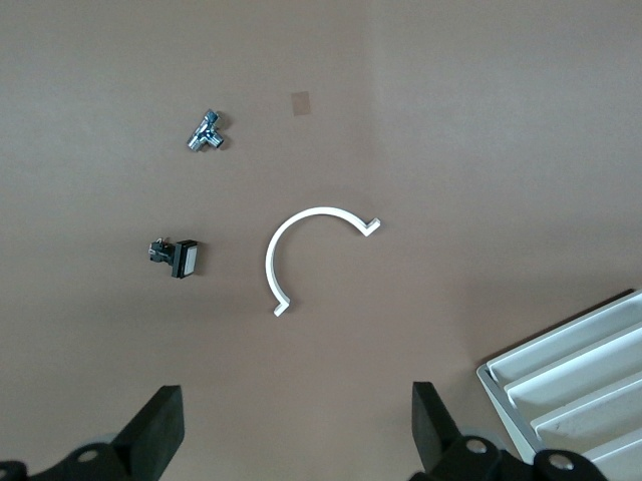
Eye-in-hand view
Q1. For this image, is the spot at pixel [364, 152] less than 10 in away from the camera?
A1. No

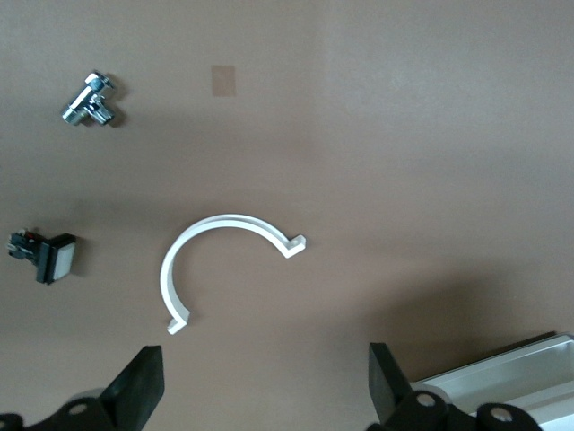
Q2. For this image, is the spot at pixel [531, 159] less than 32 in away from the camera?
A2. Yes

